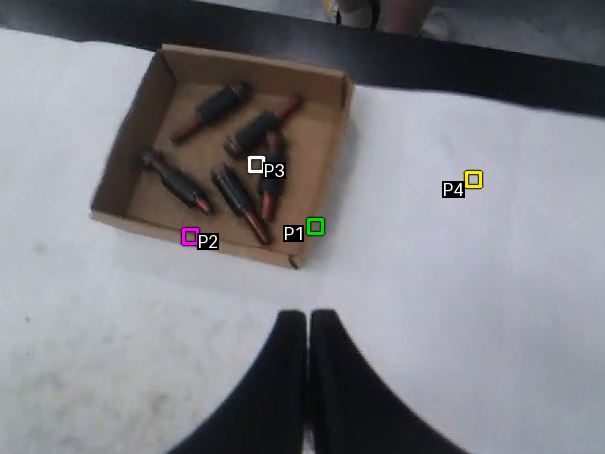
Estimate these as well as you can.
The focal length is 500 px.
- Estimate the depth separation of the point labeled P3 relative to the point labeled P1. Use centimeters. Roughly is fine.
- 5cm
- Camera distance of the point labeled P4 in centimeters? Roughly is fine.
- 38cm
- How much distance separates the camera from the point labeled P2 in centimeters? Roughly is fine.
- 35cm
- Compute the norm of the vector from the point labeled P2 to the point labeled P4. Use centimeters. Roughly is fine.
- 22cm
